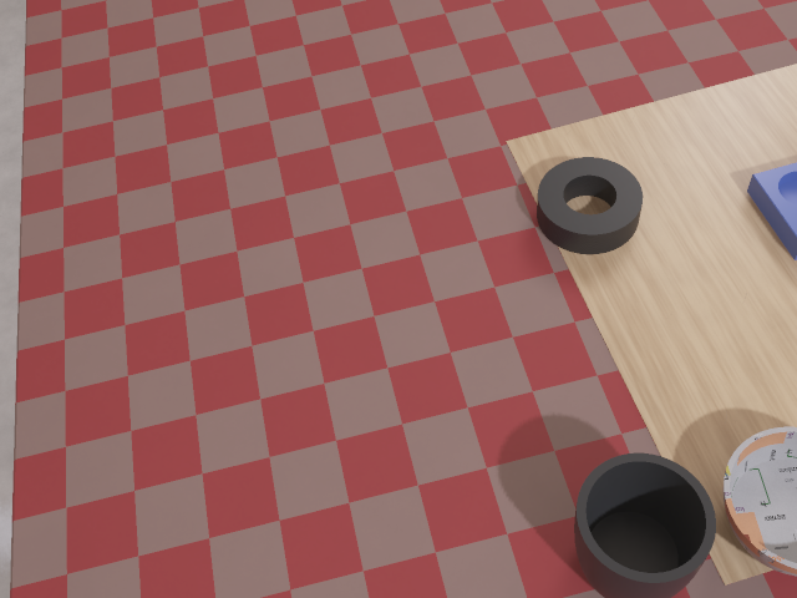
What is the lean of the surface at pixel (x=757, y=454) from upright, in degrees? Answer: 16°
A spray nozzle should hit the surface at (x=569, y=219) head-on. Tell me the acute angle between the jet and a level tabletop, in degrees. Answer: 90°
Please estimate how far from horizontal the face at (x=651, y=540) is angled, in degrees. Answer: 0°
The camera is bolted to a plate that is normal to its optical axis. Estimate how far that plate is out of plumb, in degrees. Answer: 54°
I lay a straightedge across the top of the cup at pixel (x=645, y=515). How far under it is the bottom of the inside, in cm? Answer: 4.9 centimeters
